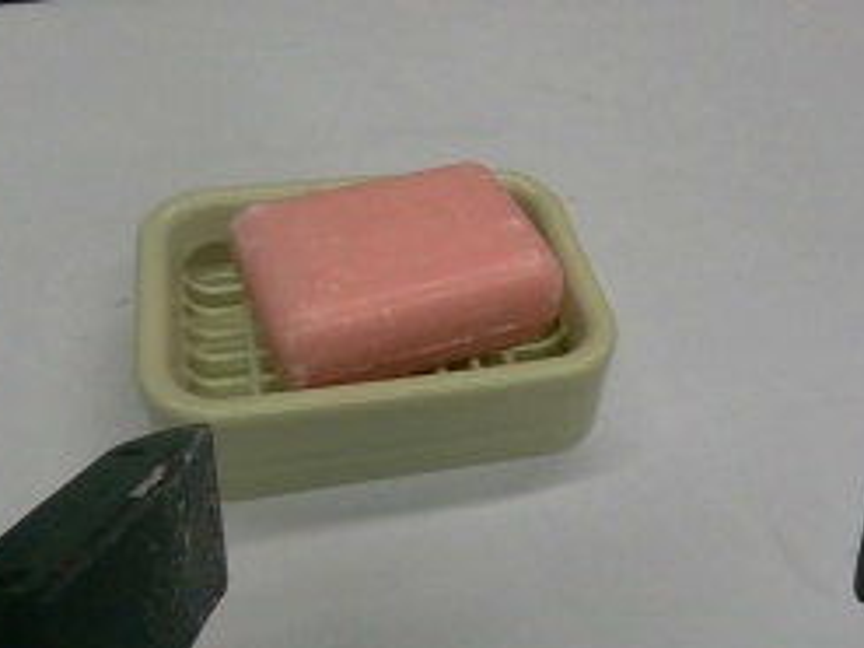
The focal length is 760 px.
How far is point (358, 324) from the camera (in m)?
0.18
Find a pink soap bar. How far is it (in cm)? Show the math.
Pixel: (400, 271)
Edge pixels: (254, 304), (546, 245)
Size in the image = √((546 − 254)² + (304 − 245)²) = 298 px
Real size ≈ 7.5 cm
Depth = focal length × real size ÷ size in the image = 760 × 7.5 ÷ 298 = 19.1 cm
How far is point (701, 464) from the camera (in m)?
0.22
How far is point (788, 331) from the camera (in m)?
0.25
